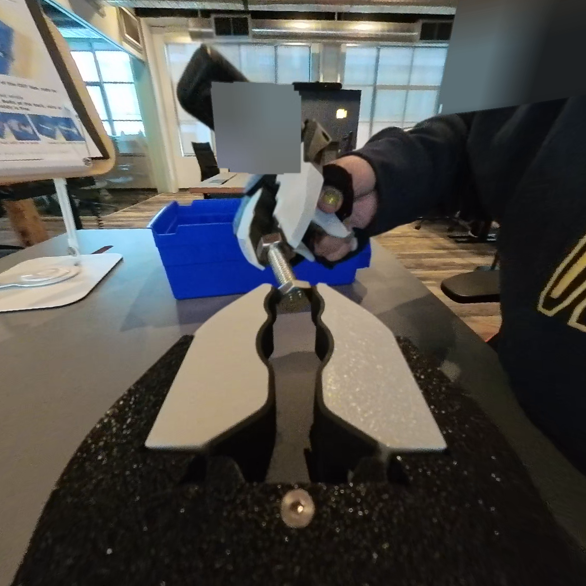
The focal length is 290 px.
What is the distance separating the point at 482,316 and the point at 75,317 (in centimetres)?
196.2

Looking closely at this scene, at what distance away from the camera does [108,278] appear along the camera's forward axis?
47.4cm

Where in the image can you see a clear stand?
(5,75)

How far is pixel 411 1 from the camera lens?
13.390 feet

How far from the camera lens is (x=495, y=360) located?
0.283 metres

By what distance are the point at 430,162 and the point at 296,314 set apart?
0.747 ft

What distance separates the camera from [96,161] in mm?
497

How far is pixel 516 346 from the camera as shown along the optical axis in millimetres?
227

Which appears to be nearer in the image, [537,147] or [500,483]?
[500,483]

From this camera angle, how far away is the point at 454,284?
1.629 ft

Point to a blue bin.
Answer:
(210, 261)

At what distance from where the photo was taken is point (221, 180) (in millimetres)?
2179

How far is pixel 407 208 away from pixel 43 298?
0.486 meters

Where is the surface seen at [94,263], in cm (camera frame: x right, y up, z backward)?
(-36.2, 5.4, -53.0)

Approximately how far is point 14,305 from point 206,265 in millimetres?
259

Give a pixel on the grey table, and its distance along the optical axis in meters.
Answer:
(43, 354), 0.293 meters

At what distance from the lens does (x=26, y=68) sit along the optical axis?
0.426 metres

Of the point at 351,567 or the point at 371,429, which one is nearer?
the point at 351,567

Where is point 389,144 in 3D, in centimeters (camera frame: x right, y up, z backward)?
(10.2, 15.7, -31.4)

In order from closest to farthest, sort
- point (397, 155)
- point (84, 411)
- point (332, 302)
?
point (332, 302)
point (84, 411)
point (397, 155)
